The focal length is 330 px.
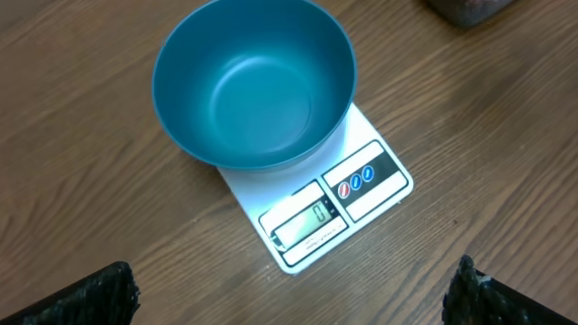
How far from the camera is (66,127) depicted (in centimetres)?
38.2

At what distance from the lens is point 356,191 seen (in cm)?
31.3

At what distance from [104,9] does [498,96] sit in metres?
0.497

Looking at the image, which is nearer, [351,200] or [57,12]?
[351,200]

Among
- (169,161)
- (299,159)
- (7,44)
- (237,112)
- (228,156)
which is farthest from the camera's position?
(7,44)

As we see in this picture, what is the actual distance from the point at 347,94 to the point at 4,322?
0.785 ft

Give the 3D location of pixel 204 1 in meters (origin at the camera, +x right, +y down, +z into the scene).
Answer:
(-0.108, -0.208, 0.428)

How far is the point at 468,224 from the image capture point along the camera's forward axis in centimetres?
31.3

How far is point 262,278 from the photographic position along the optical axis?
31.1cm

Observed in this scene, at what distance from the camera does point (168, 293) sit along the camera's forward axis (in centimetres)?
31.4

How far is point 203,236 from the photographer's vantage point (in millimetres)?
328

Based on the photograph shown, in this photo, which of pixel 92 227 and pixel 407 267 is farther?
pixel 92 227

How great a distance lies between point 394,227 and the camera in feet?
1.040

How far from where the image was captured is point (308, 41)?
12.26 inches

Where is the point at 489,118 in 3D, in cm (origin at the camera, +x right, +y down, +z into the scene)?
(21.5, -4.7, 34.6)

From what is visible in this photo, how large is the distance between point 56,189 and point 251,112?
230 mm

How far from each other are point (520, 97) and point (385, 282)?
0.823ft

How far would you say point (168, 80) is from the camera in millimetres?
286

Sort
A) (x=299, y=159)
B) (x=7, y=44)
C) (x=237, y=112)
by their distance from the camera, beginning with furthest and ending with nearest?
(x=7, y=44), (x=237, y=112), (x=299, y=159)

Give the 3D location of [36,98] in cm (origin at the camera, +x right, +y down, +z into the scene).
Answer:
(-30.2, -7.6, 39.8)

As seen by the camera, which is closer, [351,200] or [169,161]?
[351,200]

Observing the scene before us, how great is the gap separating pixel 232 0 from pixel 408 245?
0.278 m

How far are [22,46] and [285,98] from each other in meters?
0.362
